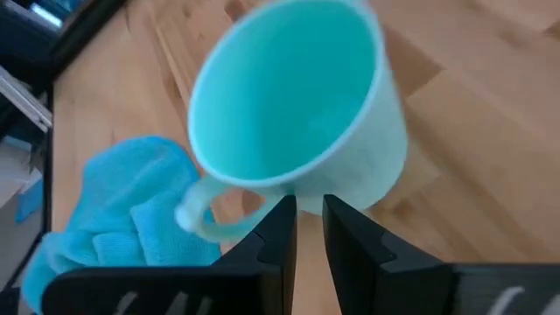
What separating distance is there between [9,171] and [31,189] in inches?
9.48

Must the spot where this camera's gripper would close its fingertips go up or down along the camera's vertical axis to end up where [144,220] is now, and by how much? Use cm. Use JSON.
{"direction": "down", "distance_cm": 3.1}

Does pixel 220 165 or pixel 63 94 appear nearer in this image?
pixel 220 165

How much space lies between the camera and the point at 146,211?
22.8cm

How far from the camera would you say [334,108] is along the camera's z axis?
0.169m

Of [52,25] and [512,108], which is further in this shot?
[52,25]

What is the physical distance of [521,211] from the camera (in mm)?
133

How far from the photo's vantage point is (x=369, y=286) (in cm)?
6.2

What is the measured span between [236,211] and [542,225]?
176 mm

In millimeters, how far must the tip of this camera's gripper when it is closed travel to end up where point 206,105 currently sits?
64

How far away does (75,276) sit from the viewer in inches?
1.35

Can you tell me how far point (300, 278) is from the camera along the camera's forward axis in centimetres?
17.3

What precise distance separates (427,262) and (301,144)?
0.122 metres

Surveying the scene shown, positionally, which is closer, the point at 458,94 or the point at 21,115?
the point at 458,94

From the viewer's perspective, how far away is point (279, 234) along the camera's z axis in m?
0.072

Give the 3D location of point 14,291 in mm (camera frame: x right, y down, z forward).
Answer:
(-271, 134, 283)

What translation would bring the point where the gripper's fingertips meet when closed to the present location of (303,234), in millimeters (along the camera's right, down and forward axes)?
(1, 30, 73)

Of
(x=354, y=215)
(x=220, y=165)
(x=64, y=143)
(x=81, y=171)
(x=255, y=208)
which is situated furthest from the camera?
(x=64, y=143)

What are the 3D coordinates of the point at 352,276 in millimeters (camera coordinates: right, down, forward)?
(17, 31, 73)

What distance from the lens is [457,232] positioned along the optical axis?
14.3 cm

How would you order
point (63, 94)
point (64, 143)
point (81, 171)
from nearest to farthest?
point (81, 171) → point (64, 143) → point (63, 94)

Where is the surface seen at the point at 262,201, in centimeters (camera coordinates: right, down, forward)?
(-1.6, 3.1, 20.5)

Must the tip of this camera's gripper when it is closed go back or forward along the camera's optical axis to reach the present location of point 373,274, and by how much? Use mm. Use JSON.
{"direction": "back", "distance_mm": 49}

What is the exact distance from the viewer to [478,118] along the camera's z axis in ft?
0.510

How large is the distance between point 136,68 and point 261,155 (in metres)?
0.305

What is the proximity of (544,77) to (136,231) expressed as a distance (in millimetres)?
290

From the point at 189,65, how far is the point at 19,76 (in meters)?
0.375
